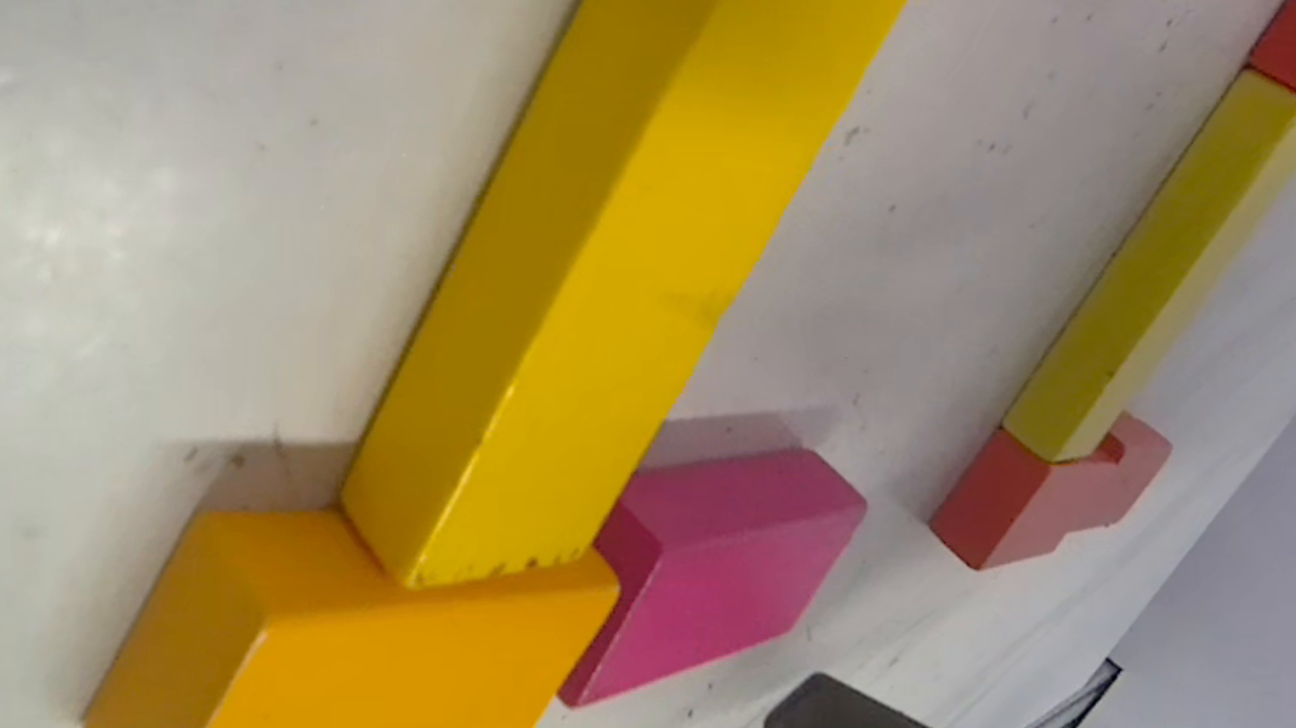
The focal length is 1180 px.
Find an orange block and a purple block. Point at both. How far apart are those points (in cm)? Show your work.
Orange block: pixel (303, 681), depth ~ 11.8 cm
Purple block: pixel (722, 544), depth ~ 16.7 cm
Difference in the image plane ~ 5.0 cm
Depth difference = 16.7 - 11.8 = 4.9 cm
Distance = sqrt(difference in the image plane**2 + depth difference**2) = sqrt(5.0**2 + 4.9**2) = 7.0 cm
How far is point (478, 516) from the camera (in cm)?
12.2
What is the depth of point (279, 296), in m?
0.11
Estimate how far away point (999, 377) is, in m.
0.26
